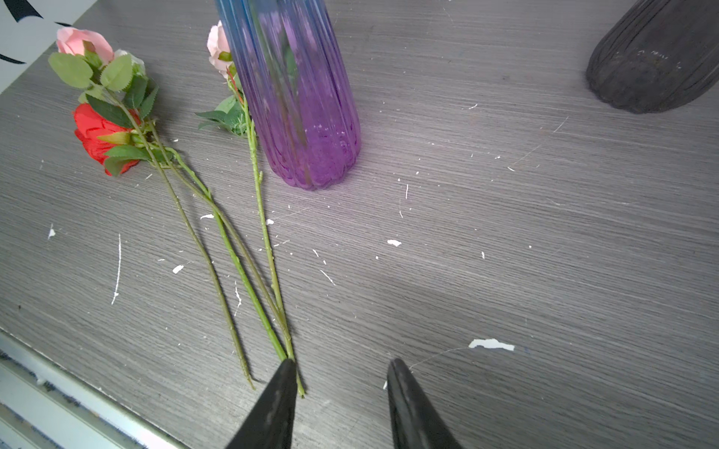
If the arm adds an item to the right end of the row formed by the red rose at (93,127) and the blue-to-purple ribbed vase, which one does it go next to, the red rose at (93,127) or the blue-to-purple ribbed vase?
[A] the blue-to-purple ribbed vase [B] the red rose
[A]
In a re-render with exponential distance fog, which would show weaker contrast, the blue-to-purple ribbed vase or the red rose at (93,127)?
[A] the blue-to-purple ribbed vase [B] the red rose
[B]
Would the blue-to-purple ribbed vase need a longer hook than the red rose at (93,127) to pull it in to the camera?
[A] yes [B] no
[B]
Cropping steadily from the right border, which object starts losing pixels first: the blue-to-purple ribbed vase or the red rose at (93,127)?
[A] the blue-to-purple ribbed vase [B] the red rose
[A]
